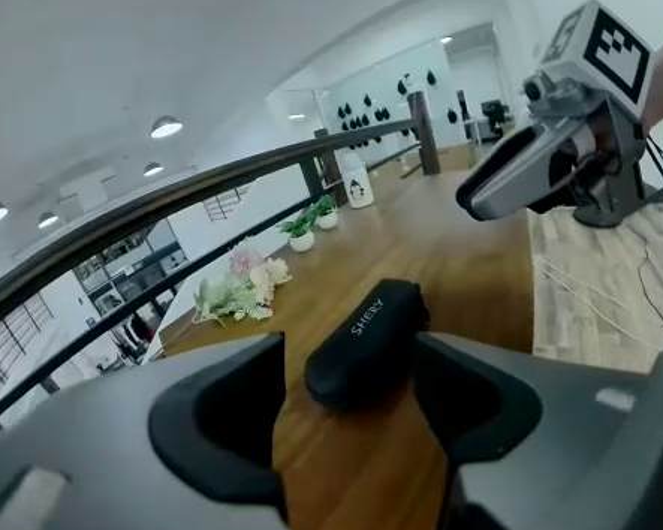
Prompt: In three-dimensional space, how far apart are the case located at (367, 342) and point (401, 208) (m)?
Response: 0.479 m

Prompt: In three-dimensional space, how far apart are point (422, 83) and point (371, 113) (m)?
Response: 1.043 m

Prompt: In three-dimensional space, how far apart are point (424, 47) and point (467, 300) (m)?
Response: 4.037 m

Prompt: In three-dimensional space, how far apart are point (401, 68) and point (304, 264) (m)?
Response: 3.941 m

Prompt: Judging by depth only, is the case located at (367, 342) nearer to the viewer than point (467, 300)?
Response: yes

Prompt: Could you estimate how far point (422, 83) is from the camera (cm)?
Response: 264.2 cm

